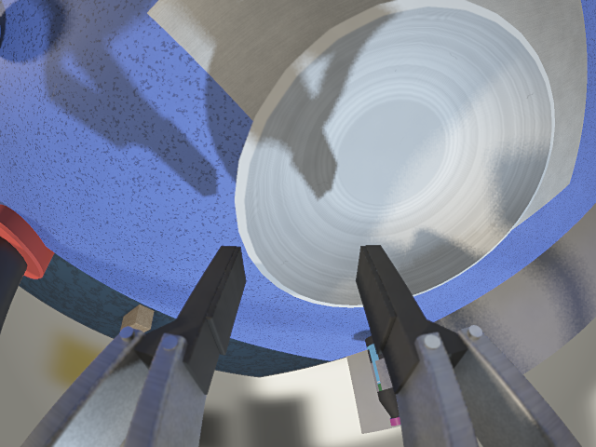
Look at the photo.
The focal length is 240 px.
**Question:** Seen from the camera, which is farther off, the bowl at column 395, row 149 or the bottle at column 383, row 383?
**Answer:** The bottle

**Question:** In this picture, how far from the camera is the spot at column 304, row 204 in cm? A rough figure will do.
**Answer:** 12 cm

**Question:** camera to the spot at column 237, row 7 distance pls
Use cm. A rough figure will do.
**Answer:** 6 cm

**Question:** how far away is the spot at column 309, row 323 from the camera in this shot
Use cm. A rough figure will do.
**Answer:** 27 cm

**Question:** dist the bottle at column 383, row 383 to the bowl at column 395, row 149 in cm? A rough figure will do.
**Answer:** 34 cm

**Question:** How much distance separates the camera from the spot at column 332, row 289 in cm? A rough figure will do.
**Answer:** 13 cm

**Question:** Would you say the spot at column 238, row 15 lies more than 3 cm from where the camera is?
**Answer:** Yes

